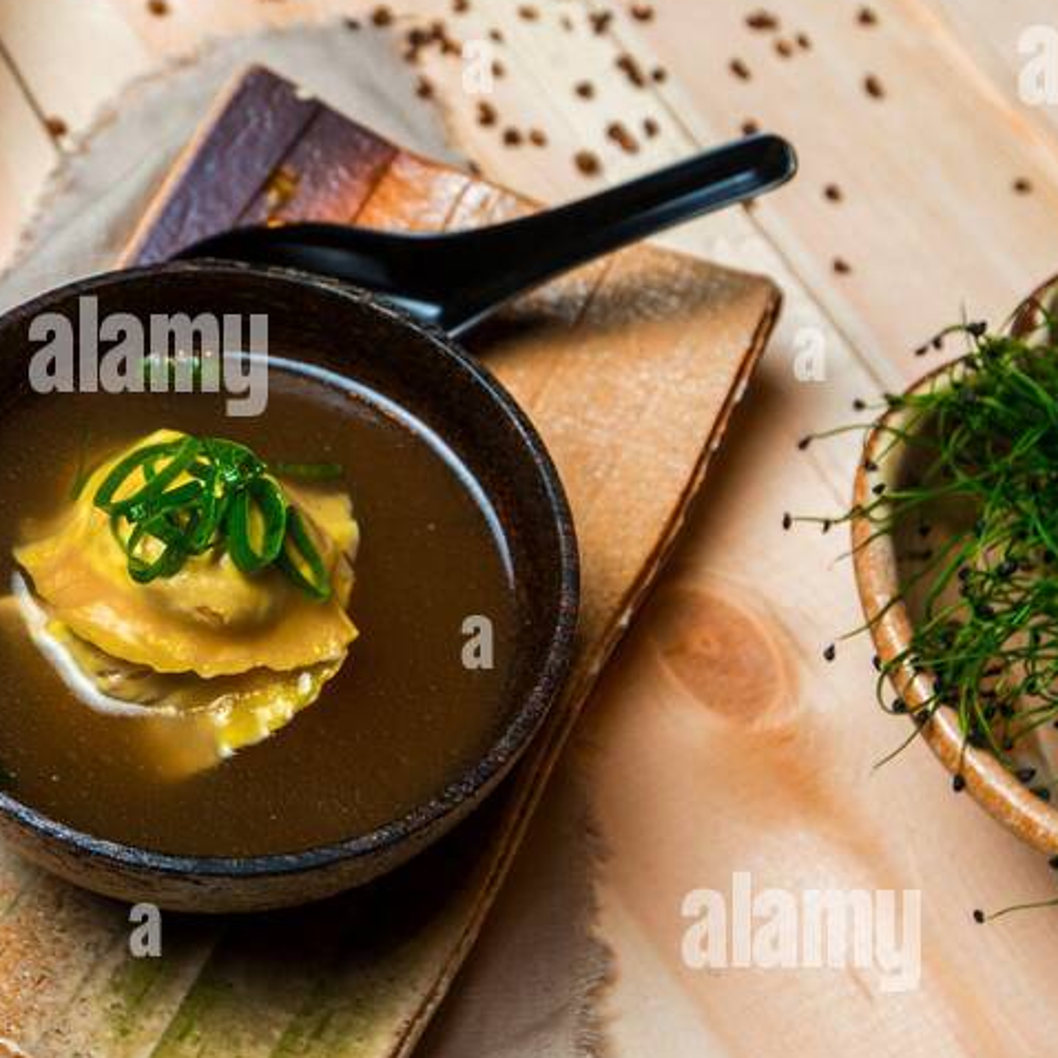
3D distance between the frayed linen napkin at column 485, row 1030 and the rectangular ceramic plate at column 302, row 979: 3.9 centimetres
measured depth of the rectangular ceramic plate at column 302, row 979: 61.3 centimetres
